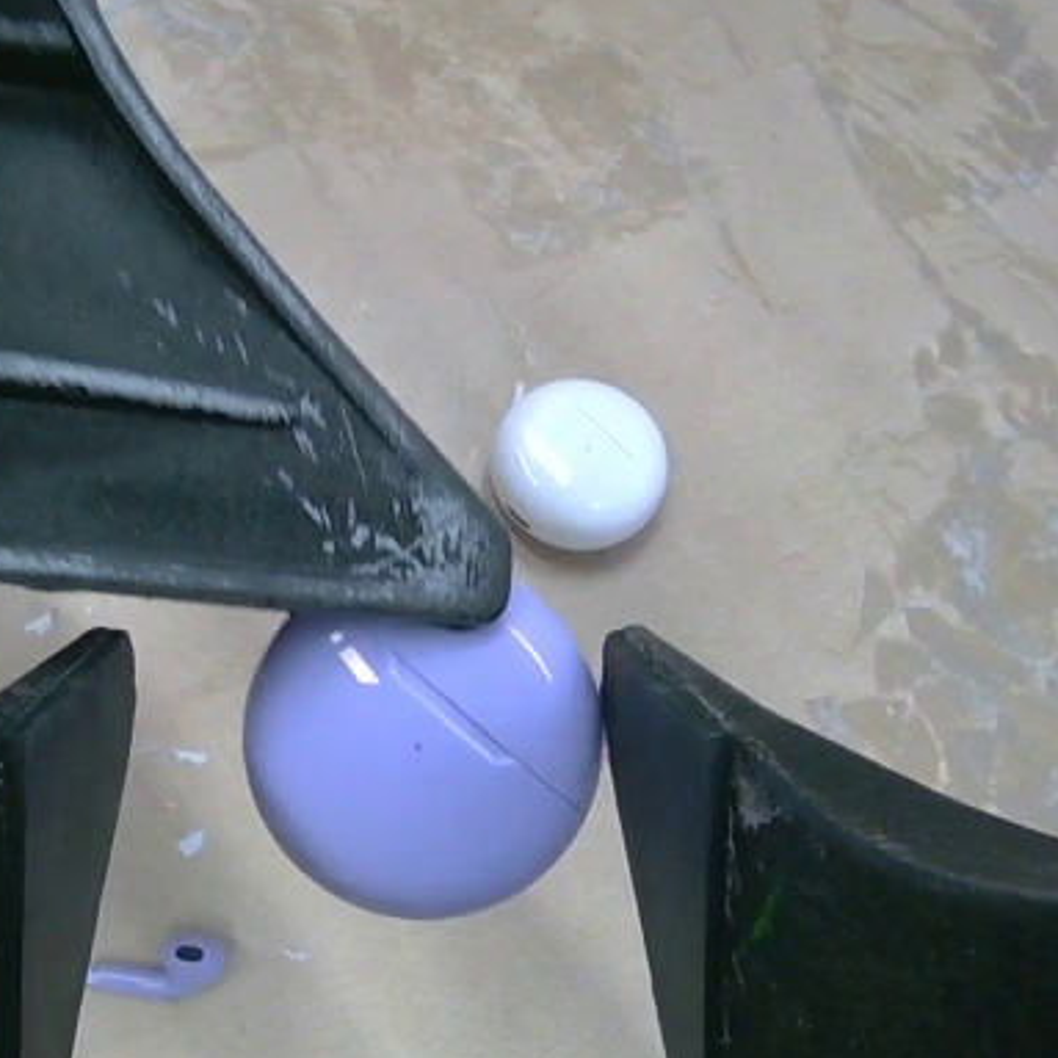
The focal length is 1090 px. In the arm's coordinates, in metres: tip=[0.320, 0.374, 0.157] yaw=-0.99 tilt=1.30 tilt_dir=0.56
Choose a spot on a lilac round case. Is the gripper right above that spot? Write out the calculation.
Lilac round case: pixel (421, 755)
Where the gripper would land: (366, 649)
Offset right in the image: about 0.007 m
Offset up in the image: about -0.015 m
Image right, in the arm's axes = (cos(yaw), sin(yaw)) = (cos(-0.99), sin(-0.99)) = (0.549, -0.836)
Image up, in the arm's axes = (-sin(yaw), cos(yaw)) = (0.836, 0.549)
Move = offset right * image right + offset up * image up = 0.007 * (0.549, -0.836) + (-0.015) * (0.836, 0.549) = (-0.009, -0.014) m
Target = tip + move = (0.320, 0.374) + (-0.009, -0.014) = (0.311, 0.360) m
Length of the move = sqrt((-0.009)^2 + (-0.014)^2) = 0.017 m
Lined up (within 0.02 m)? 0.017 < 0.02, so yes
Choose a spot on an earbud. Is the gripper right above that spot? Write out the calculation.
Earbud: pixel (194, 962)
Where the gripper would land: (366, 649)
Offset right in the image: about -0.033 m
Offset up in the image: about -0.037 m
Image right, in the arm's axes = (cos(yaw), sin(yaw)) = (cos(-0.99), sin(-0.99)) = (0.549, -0.836)
Image up, in the arm's axes = (-sin(yaw), cos(yaw)) = (0.836, 0.549)
Move = offset right * image right + offset up * image up = -0.033 * (0.549, -0.836) + (-0.037) * (0.836, 0.549) = (-0.049, 0.007) m
Target = tip + move = (0.320, 0.374) + (-0.049, 0.007) = (0.271, 0.381) m
Length of the move = sqrt((-0.049)^2 + 0.007^2) = 0.049 m
Lined up (within 0.02 m)? 0.049 >= 0.02, so no
